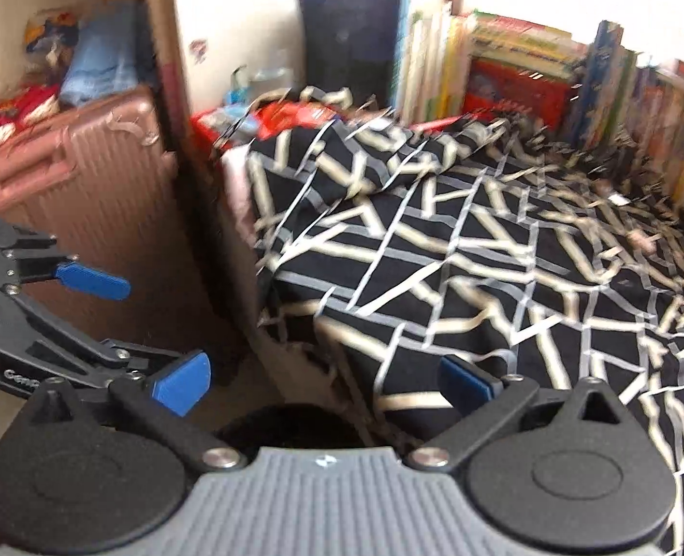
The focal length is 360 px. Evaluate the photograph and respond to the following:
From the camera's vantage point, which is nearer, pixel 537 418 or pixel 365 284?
pixel 537 418

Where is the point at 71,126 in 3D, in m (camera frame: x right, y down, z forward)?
(-0.421, -0.236, 0.408)

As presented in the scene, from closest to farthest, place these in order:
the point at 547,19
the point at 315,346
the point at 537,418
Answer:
1. the point at 537,418
2. the point at 315,346
3. the point at 547,19

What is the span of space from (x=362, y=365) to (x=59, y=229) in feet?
1.796

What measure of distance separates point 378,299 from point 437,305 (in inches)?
2.01

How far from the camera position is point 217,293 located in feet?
2.642

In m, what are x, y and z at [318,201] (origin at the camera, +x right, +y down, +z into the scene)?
(-0.025, -0.082, 0.382)

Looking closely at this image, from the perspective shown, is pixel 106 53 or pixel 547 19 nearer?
pixel 106 53

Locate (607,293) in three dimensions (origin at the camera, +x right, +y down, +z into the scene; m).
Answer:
(0.275, 0.017, 0.298)

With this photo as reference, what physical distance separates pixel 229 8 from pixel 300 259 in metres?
0.459

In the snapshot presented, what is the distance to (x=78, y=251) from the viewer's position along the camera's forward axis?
1.665ft

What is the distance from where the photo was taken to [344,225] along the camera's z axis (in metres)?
0.379

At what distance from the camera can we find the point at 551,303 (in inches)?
11.56

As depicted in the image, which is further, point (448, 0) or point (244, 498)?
point (448, 0)

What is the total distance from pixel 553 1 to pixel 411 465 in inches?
41.41

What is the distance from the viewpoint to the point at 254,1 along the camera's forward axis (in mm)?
459

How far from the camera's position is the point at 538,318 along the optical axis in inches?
11.22

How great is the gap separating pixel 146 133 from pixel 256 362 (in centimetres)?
68.6

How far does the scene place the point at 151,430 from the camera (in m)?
0.063

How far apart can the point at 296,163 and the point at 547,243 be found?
0.294m

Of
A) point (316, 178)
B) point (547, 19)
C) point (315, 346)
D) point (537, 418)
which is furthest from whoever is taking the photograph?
point (547, 19)

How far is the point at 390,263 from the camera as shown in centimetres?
33.7

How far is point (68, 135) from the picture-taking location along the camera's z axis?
1.315ft
